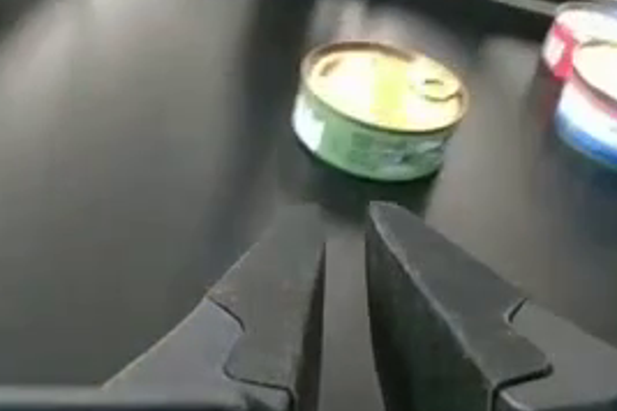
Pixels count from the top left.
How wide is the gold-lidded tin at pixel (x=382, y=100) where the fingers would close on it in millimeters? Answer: 79 mm
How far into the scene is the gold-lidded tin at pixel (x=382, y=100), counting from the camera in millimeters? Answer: 378 mm
